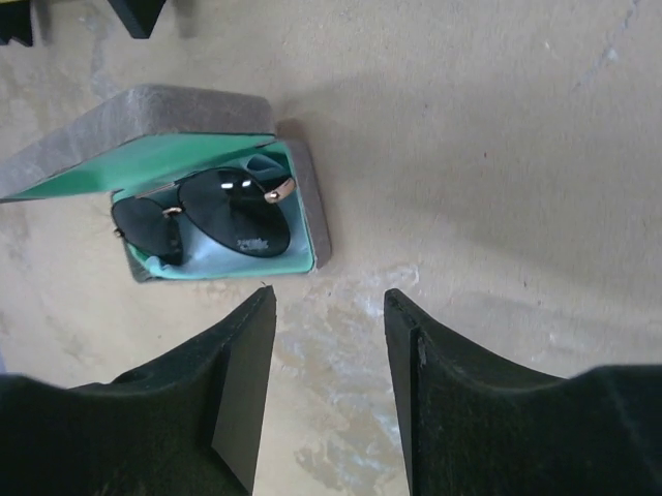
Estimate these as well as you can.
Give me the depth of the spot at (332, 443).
Roughly 25.0 cm
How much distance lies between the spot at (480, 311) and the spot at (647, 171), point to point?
Roughly 7.9 cm
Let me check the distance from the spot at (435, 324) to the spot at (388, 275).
Roughly 9.0 cm
